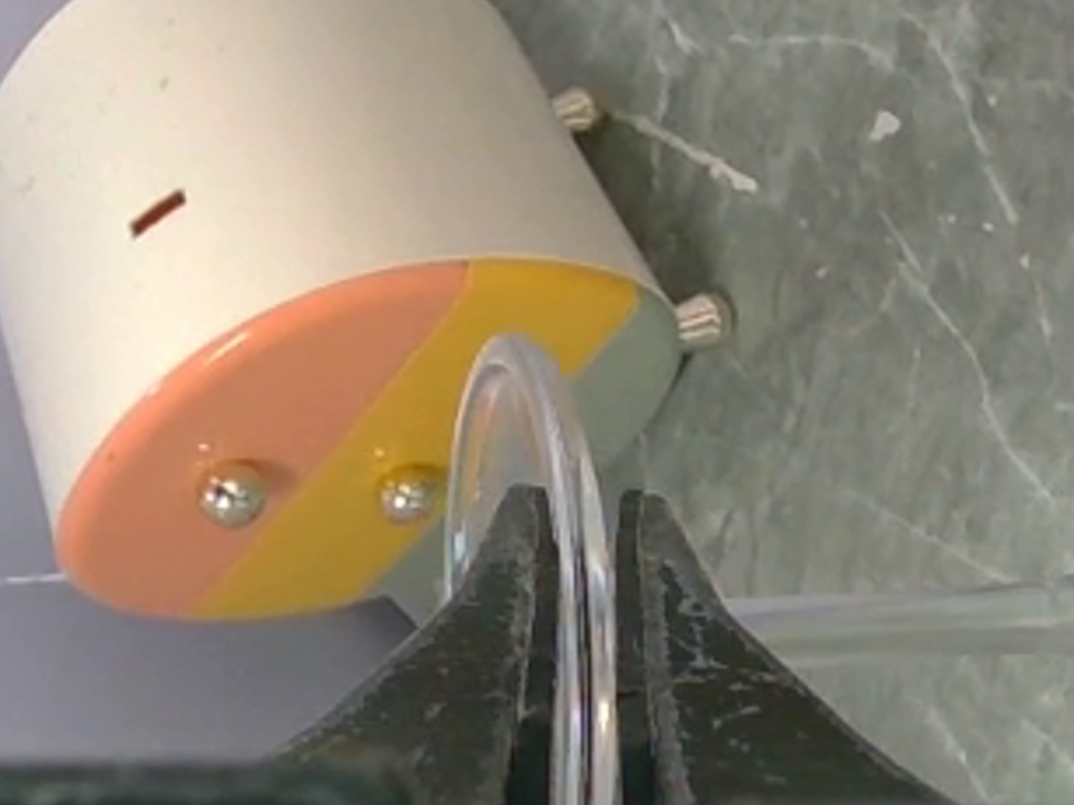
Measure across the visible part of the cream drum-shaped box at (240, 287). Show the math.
True span ≈ 22.7 cm
Opposite edges: (7, 347), (604, 196)
Span in the image = √((604 − 7)² + (347 − 196)²) = 616 px
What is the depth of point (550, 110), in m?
0.567
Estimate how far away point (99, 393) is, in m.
0.442
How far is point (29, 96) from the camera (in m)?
0.492
